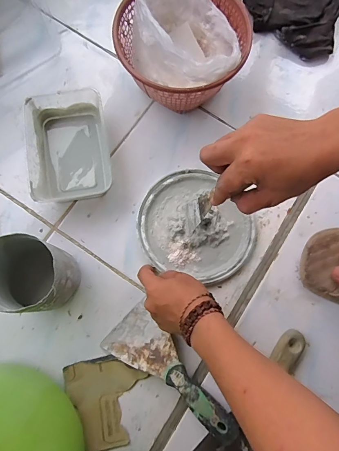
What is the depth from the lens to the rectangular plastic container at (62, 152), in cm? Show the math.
Edges: (68, 90), (68, 202)
Physical span across the line of sight ≈ 17.2 cm
Span in the image = 202 − 90 = 112 px
Focal length ≈ 320 px
Depth = focal length × physical span / span in the image = 320 × 17.2 / 112 = 49.1 cm
